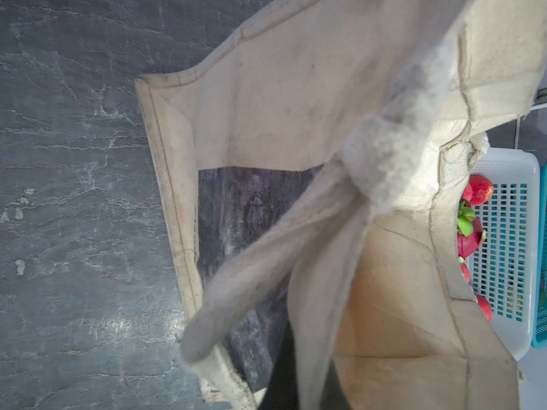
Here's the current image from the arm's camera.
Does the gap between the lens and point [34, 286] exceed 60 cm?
no
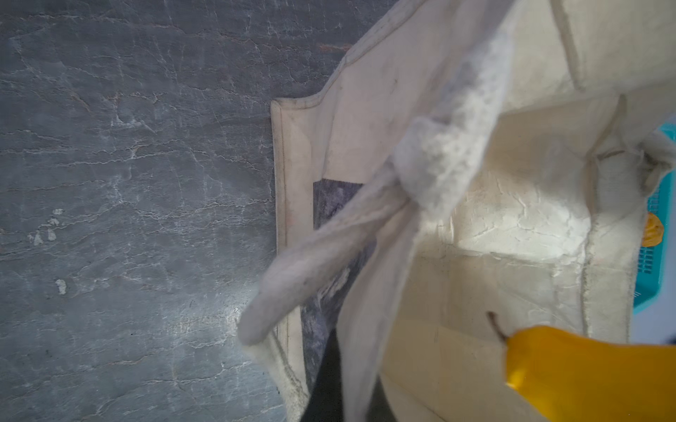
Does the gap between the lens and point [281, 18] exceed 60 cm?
no
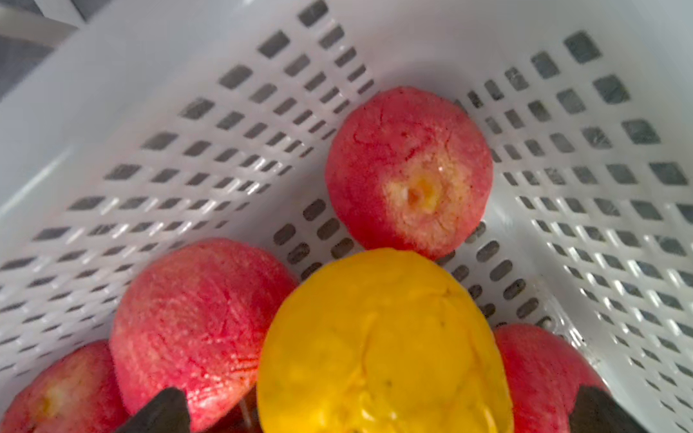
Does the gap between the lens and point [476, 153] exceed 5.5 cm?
yes
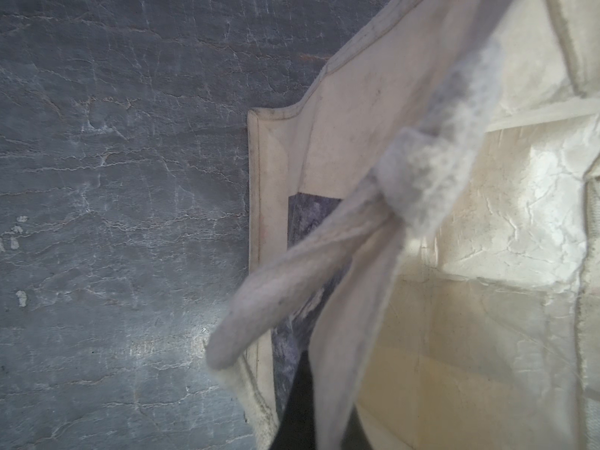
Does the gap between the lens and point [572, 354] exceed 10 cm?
yes
